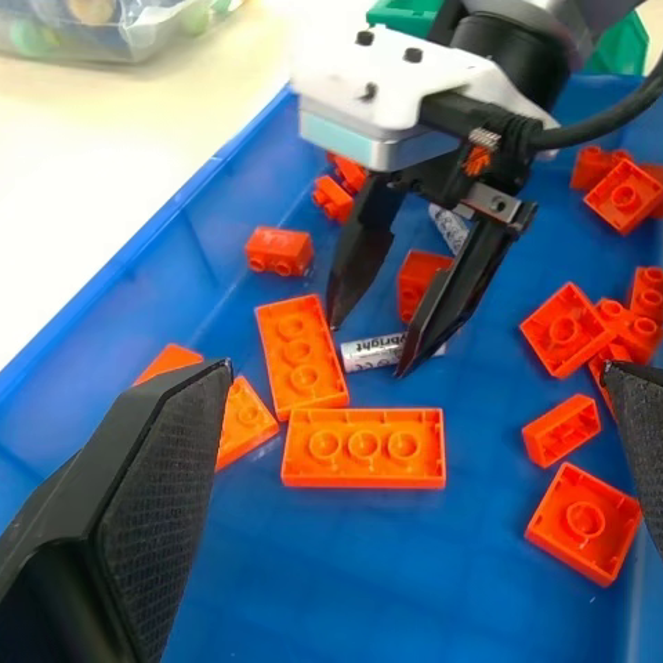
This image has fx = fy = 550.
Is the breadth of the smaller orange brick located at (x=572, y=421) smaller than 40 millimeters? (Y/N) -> Y.
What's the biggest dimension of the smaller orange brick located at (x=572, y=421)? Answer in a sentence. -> The estimate for the length of the smaller orange brick located at (x=572, y=421) is 32 millimeters.
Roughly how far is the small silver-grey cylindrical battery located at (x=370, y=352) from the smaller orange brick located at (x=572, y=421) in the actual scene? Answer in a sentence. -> The actual distance between the small silver-grey cylindrical battery located at (x=370, y=352) and the smaller orange brick located at (x=572, y=421) is close to 86 millimeters.
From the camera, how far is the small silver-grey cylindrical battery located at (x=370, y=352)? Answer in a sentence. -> The small silver-grey cylindrical battery located at (x=370, y=352) appears at a camera distance of 235 millimeters.
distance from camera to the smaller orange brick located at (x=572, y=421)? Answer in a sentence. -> From the viewpoint of this photo, the smaller orange brick located at (x=572, y=421) is 208 millimeters away.
